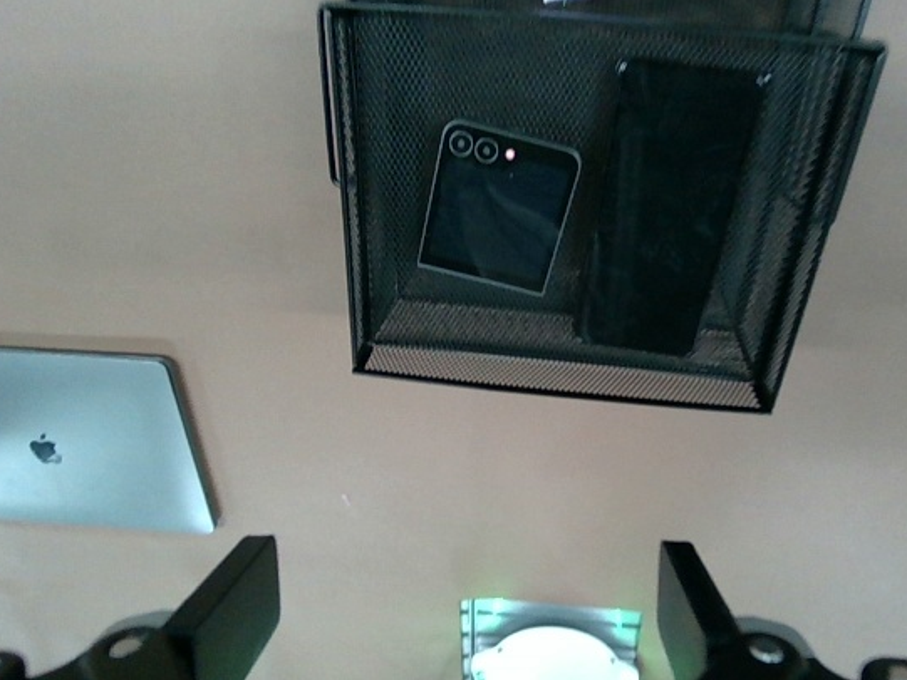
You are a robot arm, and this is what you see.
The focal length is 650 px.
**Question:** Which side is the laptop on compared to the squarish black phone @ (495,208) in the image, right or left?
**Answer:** left

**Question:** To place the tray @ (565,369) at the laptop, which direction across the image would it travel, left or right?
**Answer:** left

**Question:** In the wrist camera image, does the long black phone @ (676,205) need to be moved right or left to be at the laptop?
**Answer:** left

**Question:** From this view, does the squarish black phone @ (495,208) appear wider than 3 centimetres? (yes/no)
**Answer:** yes

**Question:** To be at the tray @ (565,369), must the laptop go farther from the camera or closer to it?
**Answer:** closer

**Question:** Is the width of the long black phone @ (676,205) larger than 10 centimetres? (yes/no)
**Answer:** no

